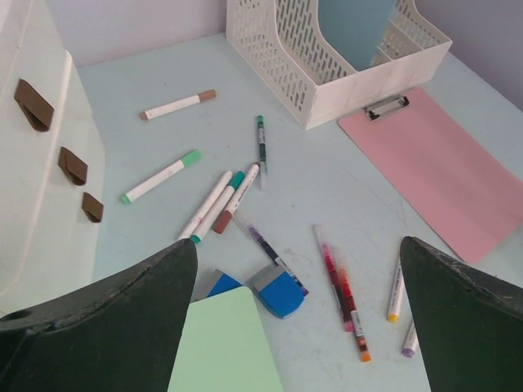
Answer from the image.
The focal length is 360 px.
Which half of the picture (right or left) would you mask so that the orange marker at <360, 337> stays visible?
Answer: left
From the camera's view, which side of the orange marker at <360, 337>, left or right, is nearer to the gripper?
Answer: left
